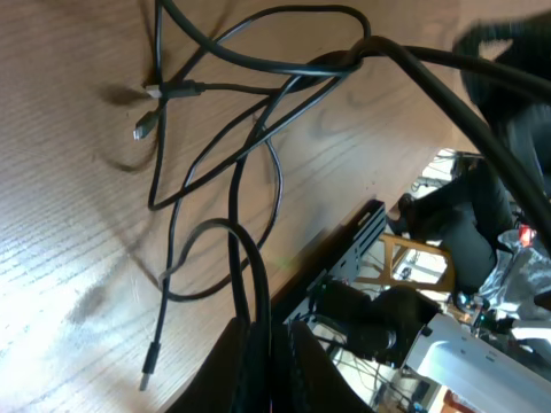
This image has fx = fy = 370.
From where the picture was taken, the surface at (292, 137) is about 425 millimetres away.
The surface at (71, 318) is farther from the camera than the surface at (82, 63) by 40 millimetres.
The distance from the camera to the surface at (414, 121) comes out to 684 millimetres.
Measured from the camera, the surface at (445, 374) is 384 millimetres away.
